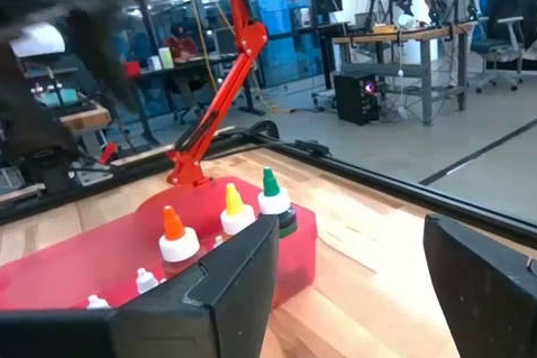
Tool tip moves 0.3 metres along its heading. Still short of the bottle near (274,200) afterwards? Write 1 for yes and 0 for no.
0
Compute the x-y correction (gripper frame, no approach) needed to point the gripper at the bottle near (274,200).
Go 0.054 metres to the left and 0.077 metres down.
